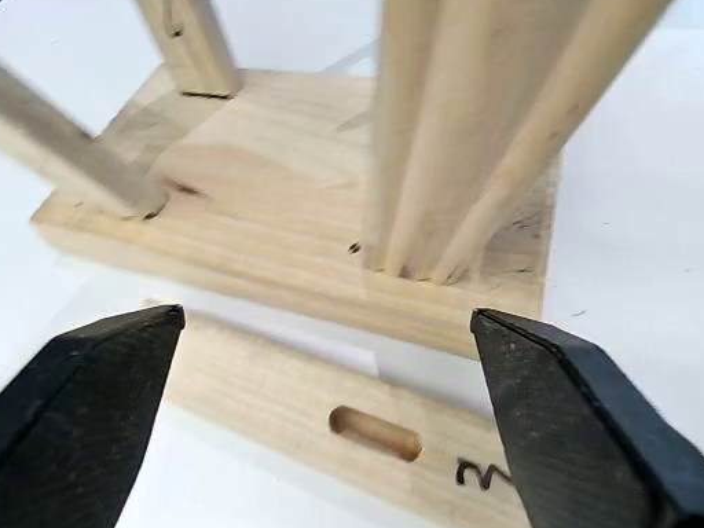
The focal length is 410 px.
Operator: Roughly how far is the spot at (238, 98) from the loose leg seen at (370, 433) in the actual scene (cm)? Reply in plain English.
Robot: distance from the spot at (238, 98) to the loose leg seen at (370, 433) is roughly 19.0cm
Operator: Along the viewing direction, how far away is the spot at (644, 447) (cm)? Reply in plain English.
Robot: The z-distance from the camera to the spot at (644, 447) is 5.4cm.
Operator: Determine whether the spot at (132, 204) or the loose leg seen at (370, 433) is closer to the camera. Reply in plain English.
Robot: Looking at the spot at (132, 204) and the loose leg seen at (370, 433), the camera sits closer to the loose leg seen at (370, 433).
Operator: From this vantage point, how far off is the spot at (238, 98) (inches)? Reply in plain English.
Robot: Looking through the camera, the spot at (238, 98) is about 9.3in away.
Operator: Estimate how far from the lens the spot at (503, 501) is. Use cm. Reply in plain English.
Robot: In camera coordinates, the spot at (503, 501) has a depth of 12.6cm.
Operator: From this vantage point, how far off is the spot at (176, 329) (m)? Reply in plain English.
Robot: In this image, the depth of the spot at (176, 329) is roughly 0.097m.
